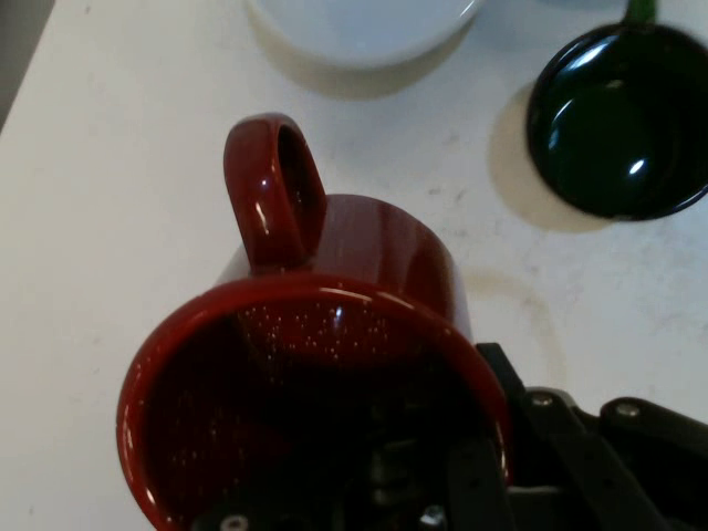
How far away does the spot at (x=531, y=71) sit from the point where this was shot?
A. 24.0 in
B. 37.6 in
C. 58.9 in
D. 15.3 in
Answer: D.
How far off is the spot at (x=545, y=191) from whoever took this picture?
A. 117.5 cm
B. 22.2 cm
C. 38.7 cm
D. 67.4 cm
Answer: C.
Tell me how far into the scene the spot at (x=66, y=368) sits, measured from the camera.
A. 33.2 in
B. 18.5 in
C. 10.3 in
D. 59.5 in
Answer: B.
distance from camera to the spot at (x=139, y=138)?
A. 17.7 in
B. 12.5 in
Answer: A.
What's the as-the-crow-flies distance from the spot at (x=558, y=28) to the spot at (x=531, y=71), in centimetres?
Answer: 2.7 cm
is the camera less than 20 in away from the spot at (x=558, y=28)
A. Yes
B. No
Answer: A.
